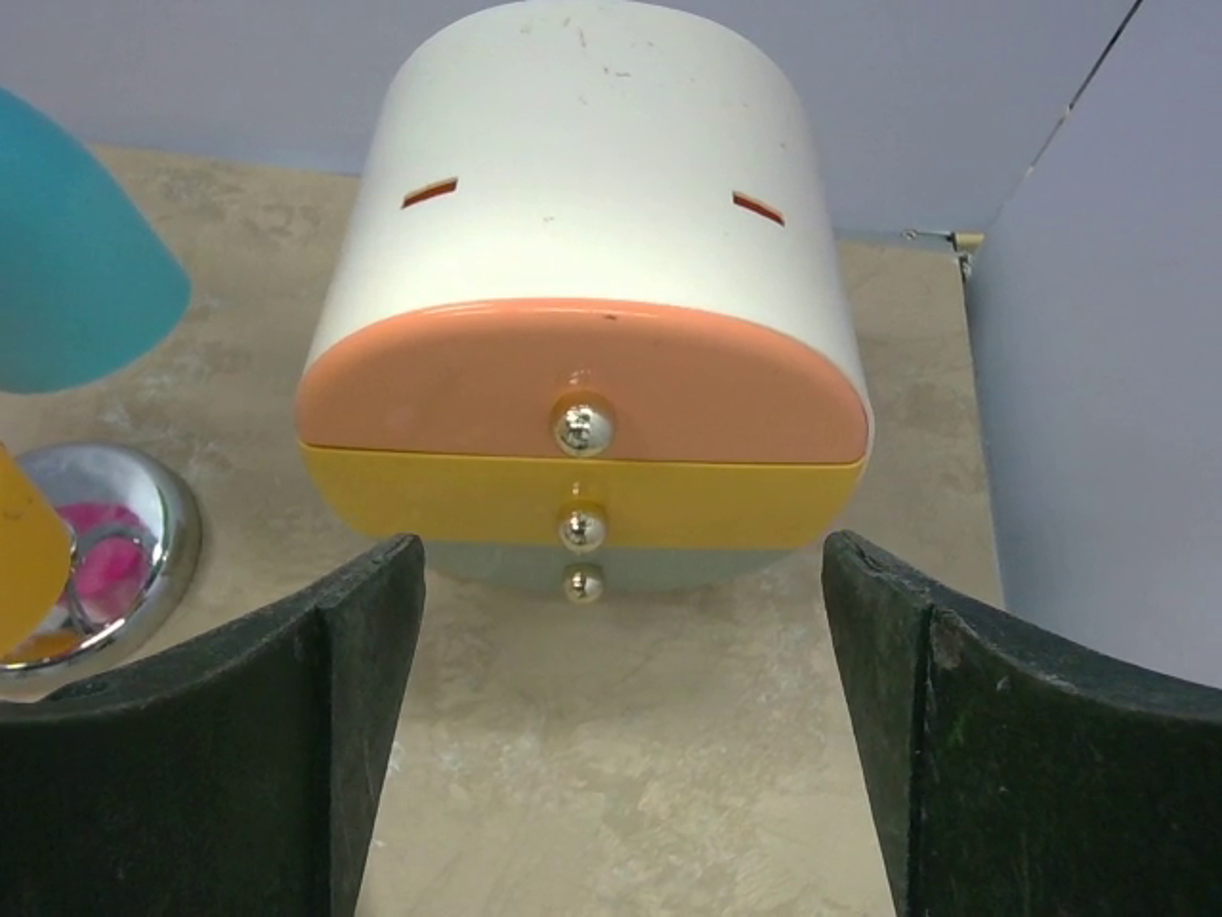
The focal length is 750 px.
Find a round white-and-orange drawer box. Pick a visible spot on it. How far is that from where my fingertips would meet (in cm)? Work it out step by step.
Where the fingertips would meet: at (617, 548), depth ≈ 15.0 cm
Round white-and-orange drawer box: at (583, 377), depth ≈ 24.4 cm
Forward = object depth - fingertip depth = 24.4 - 15.0 = 9.4 cm
Right of the fingertips ≈ -1.2 cm
Down from the fingertips ≈ -4.5 cm
Straight-line distance = sqrt(forward^2 + right^2 + down^2) = sqrt(9.4^2 + (-1.2)^2 + (-4.5)^2) = 10.5 cm
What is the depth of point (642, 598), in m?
0.445
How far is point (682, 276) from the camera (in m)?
0.232
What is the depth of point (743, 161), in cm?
27.1
